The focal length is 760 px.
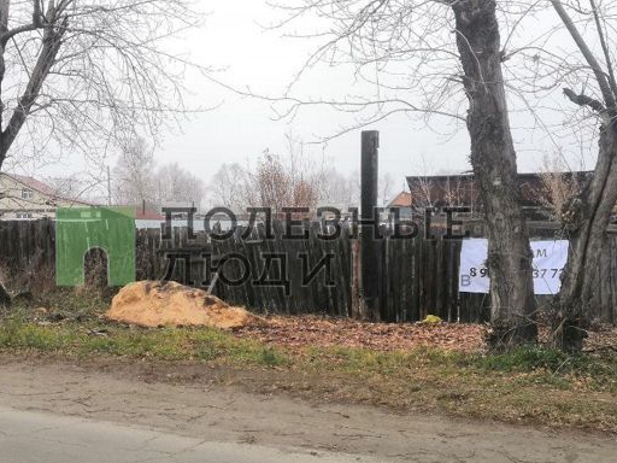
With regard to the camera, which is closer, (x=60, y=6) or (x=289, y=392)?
(x=289, y=392)

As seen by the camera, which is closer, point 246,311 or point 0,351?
point 0,351

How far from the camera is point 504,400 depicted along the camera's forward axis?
6.63 metres

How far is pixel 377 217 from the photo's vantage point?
540 inches

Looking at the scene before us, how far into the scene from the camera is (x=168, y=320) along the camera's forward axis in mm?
11843

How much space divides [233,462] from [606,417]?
9.86 ft

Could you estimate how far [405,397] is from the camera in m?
6.91

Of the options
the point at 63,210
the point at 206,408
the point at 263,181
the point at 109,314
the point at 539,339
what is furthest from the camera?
the point at 263,181

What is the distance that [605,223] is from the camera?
26.6 ft

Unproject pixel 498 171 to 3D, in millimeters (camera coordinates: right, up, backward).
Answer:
(2061, 643, -8464)

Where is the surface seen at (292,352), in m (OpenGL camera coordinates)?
(-0.20, -1.45, -9.10)

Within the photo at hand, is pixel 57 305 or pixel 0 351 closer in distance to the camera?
pixel 0 351

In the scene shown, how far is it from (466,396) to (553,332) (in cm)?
185

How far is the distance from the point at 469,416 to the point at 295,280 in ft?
25.6

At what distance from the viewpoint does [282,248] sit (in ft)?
46.0

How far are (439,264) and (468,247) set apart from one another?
576 millimetres

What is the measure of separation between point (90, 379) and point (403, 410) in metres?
3.35

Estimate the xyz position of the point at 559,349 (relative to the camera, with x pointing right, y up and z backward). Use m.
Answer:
(2.63, -1.24, -8.12)

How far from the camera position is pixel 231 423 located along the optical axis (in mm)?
6245

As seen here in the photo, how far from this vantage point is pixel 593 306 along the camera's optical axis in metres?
12.4

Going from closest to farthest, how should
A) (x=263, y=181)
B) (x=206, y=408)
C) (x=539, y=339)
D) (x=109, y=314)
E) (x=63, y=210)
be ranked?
1. (x=206, y=408)
2. (x=539, y=339)
3. (x=109, y=314)
4. (x=63, y=210)
5. (x=263, y=181)

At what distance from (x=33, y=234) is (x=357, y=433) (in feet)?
40.9

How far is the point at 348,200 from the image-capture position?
38938mm
